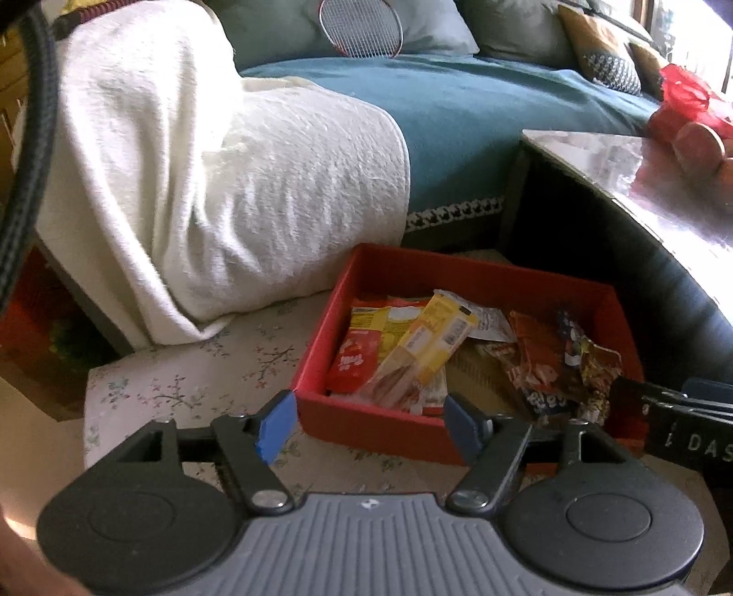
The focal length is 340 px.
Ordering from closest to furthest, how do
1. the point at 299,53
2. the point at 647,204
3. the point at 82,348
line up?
the point at 647,204 < the point at 82,348 < the point at 299,53

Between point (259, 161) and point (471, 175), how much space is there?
21.5 centimetres

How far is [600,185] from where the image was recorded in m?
0.25

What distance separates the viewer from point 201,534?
0.150 feet

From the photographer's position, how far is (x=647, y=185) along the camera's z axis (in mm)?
270

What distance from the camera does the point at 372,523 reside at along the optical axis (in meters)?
0.05

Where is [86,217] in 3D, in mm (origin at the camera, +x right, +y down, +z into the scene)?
(-213, -76, 184)

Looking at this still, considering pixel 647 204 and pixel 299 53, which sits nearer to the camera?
pixel 647 204

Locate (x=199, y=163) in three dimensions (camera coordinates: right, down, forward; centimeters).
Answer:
(-14.2, -13.0, 24.1)

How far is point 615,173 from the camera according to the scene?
27.5cm

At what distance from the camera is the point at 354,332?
0.29 meters

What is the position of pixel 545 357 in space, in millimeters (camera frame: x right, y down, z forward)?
(159, 36, 277)

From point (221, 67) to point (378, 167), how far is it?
0.29 meters

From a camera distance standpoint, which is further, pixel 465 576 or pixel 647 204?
pixel 647 204

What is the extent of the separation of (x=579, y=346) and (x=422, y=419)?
0.18 metres

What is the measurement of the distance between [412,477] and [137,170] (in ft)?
1.06

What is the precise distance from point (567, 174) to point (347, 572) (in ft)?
1.18

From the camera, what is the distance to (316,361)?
0.822 ft

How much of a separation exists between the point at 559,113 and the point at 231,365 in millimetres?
536

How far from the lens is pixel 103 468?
0.06 metres

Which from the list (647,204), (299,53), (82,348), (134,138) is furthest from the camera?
(299,53)

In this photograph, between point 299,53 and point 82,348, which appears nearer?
point 82,348

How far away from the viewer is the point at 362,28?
0.56 metres
